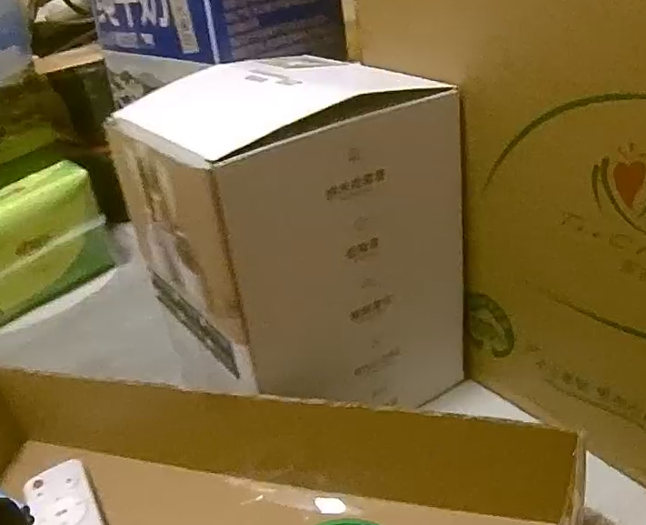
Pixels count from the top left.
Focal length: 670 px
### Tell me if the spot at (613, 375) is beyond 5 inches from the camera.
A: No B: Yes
B: Yes

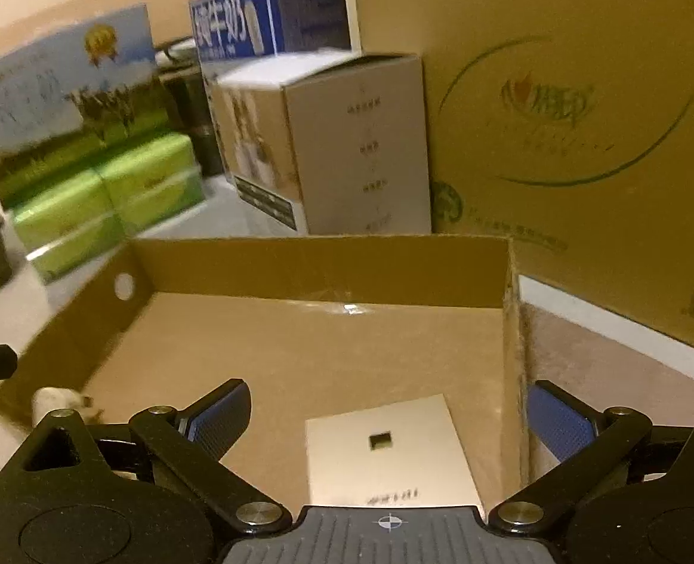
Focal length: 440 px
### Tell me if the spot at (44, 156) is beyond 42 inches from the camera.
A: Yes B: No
B: No

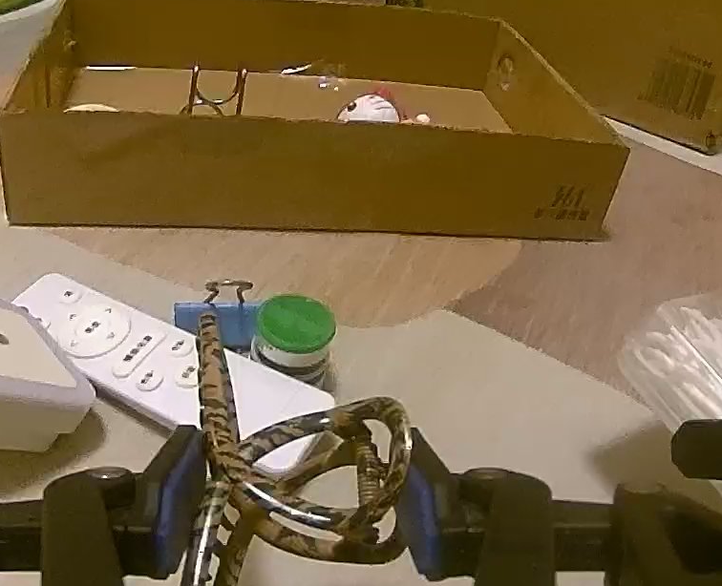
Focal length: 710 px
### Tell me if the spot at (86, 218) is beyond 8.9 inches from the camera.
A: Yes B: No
A: Yes

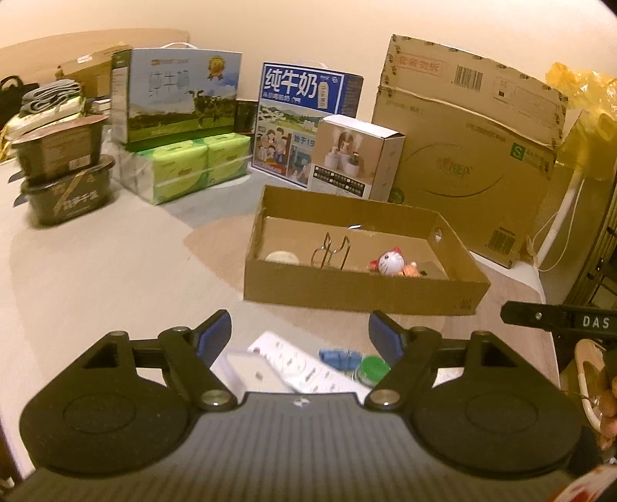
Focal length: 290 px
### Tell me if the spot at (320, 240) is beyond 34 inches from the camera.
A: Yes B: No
B: No

